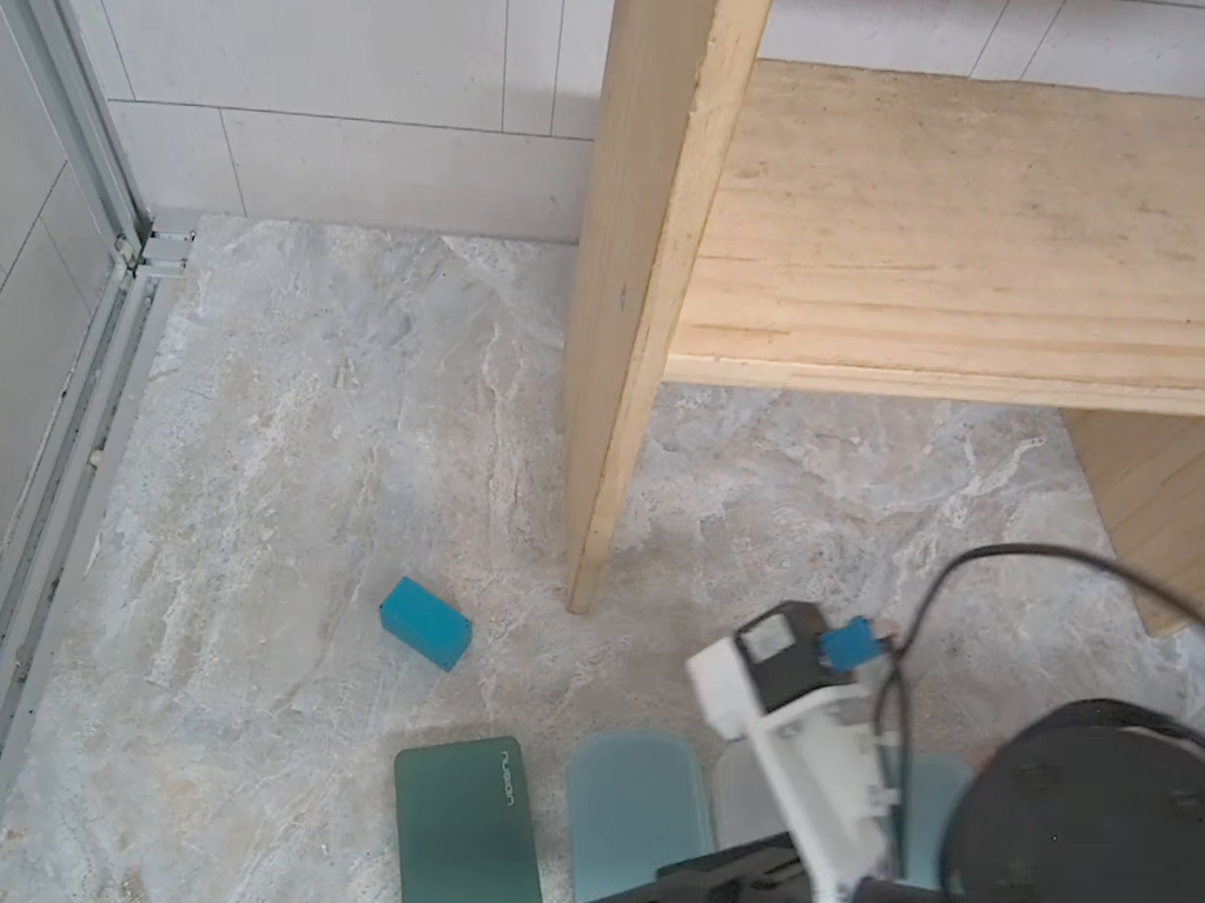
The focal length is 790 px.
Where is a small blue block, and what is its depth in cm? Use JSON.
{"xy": [423, 621], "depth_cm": 44.8}
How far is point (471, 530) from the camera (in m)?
0.503
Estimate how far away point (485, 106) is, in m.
0.571
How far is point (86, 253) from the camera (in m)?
0.578
